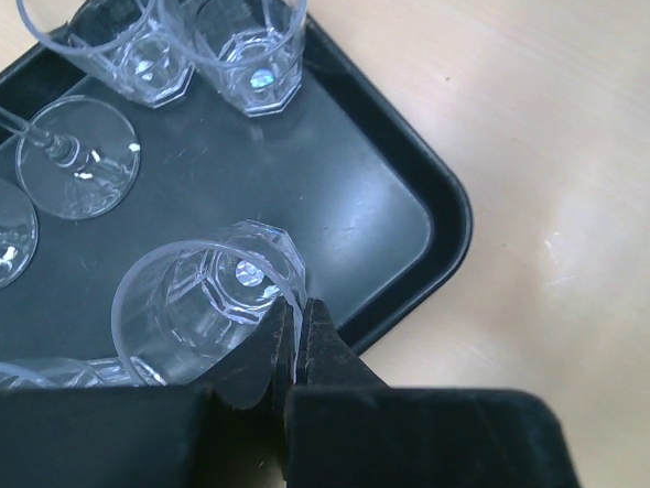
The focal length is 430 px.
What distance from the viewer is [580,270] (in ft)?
0.771

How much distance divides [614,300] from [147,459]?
0.265 meters

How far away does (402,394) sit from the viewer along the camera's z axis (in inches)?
1.29

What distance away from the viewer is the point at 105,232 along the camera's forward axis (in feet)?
0.804

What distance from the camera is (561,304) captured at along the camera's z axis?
0.766 feet

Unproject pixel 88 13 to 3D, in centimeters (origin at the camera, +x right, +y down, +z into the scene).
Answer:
(-12.4, -12.0, 22.5)

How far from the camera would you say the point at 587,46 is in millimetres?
249

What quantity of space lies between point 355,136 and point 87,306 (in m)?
0.180

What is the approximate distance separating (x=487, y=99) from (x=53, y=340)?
28.2cm

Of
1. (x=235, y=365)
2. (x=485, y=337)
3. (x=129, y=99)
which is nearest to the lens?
(x=235, y=365)

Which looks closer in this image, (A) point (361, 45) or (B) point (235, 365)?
(B) point (235, 365)

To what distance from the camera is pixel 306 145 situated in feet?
0.811

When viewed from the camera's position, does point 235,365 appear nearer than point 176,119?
Yes

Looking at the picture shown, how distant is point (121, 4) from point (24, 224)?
0.442 feet

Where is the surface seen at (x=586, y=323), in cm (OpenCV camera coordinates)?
(14.1, 4.3, 23.2)

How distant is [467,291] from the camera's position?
0.236m

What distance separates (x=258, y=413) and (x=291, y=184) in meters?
0.203

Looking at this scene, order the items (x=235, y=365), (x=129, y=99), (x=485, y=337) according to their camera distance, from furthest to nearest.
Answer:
(x=129, y=99) → (x=485, y=337) → (x=235, y=365)

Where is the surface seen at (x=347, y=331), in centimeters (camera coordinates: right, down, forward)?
(1.2, 4.7, 23.1)

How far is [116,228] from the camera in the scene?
0.245 meters

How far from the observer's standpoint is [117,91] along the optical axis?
10.01 inches

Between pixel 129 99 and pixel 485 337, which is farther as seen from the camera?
pixel 129 99

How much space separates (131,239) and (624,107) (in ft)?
0.945
